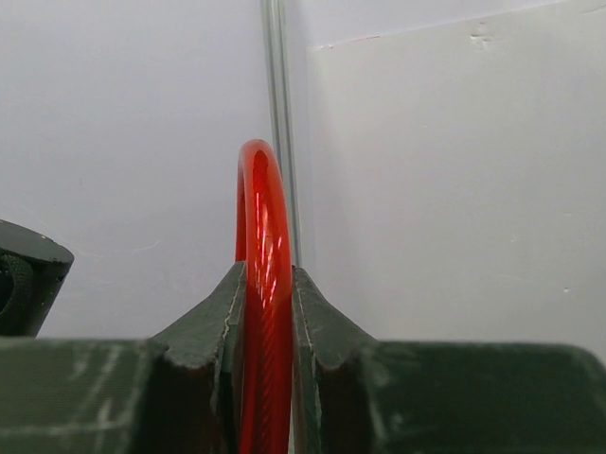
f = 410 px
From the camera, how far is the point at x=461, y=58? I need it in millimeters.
571

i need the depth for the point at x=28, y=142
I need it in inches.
20.0

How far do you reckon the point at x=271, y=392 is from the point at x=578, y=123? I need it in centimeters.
54.7

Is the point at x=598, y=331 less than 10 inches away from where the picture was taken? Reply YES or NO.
NO

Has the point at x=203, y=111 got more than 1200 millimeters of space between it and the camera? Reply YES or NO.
NO

